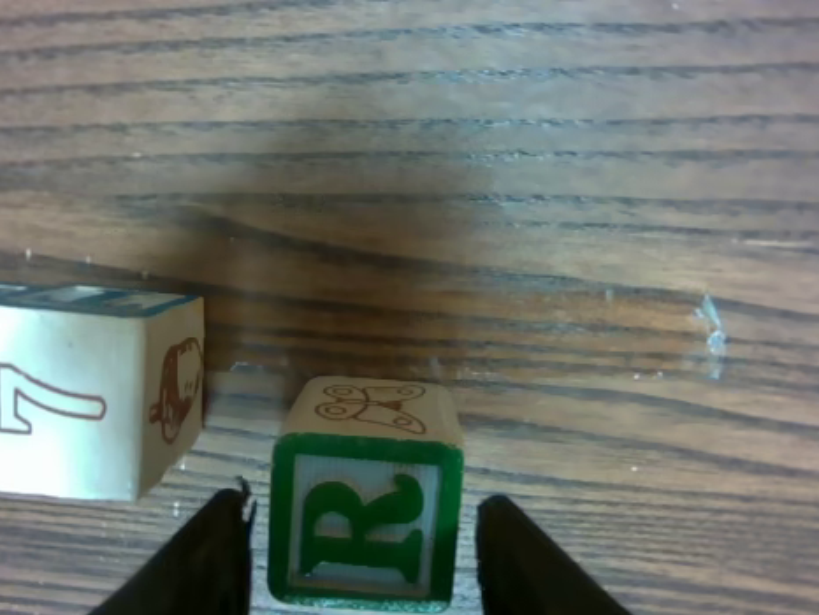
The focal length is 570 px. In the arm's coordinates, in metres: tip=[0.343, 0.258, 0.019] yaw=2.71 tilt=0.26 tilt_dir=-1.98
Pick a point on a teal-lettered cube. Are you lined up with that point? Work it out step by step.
Teal-lettered cube: at (369, 457)
Spot straight below the gripper: (376, 523)
Gap right in the picture ≈ 0.000 m
Gap up in the picture ≈ 0.017 m
Picture right, in the arm's axes = (cos(yaw), sin(yaw)) = (cos(2.71), sin(2.71)) = (-0.908, 0.418)
Picture up, in the arm's axes = (-sin(yaw), cos(yaw)) = (-0.418, -0.908)
Move = gap right · picture right + gap up · picture up = 0.000 · (-0.908, 0.418) + 0.017 · (-0.418, -0.908) = (-0.007, -0.015) m
New position = tip + move = (0.343, 0.258) + (-0.007, -0.015) = (0.336, 0.243) m
Distance to move = √((-0.007)² + (-0.015)²) = 0.017 m
Lined up (within 0.02 m)? 0.017 < 0.02, so yes
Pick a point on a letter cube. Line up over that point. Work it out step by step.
Letter cube: at (85, 354)
Spot straight below the gripper: (376, 523)
Gap right in the picture ≈ -0.044 m
Gap up in the picture ≈ 0.029 m
Picture right, in the arm's axes = (cos(yaw), sin(yaw)) = (cos(2.71), sin(2.71)) = (-0.908, 0.418)
Picture up, in the arm's axes = (-sin(yaw), cos(yaw)) = (-0.418, -0.908)
Move = gap right · picture right + gap up · picture up = -0.044 · (-0.908, 0.418) + 0.029 · (-0.418, -0.908) = (0.028, -0.045) m
New position = tip + move = (0.343, 0.258) + (0.028, -0.045) = (0.371, 0.213) m
Distance to move = √(0.028² + (-0.045)²) = 0.053 m
Lined up before the move (within 0.02 m)? 0.053 ≥ 0.02, so no
